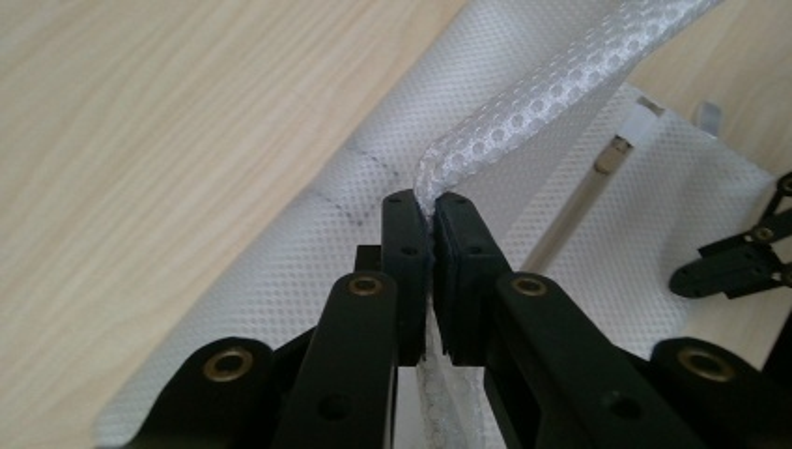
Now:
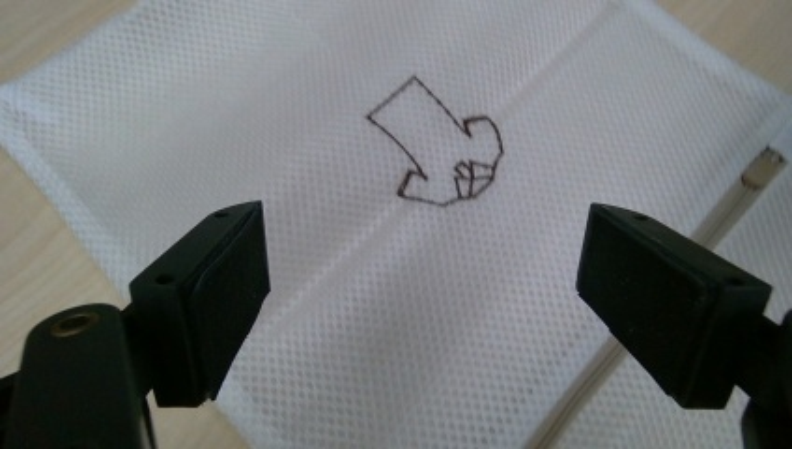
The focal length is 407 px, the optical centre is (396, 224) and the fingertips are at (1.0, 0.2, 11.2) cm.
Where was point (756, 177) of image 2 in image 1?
[606, 164]
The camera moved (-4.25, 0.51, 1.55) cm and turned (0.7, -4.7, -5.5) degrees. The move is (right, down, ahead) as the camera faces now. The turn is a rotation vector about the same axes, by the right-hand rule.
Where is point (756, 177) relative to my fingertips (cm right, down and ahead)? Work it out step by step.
Same point in image 1: (606, 164)
Lens distortion: small
With the camera's turn undone = (606, 164) rotated by (-0.7, 4.7, 5.5) degrees = (655, 189)
Parallax in x = 655 − 756 = -101 px
Pixels from centre = 655 − 396 = 259 px
Depth = (focal length × move right − pixels from centre × move ahead) / parallax = (407 × (-4.25) − 259 × 1.55) / (-101) = (-1729.75 − 401.45) / (-101) = -2131.2 / (-101) = 21.1 cm
Right of the camera ≈ 18.9 cm
Down from the camera ≈ -2.5 cm
Offset = (right, down, depth) − fingertips = (18.9, -2.5, 21.1) − (1.0, 0.2, 11.2) = (17.9, -2.7, 9.9) cm
Between the fingers? no
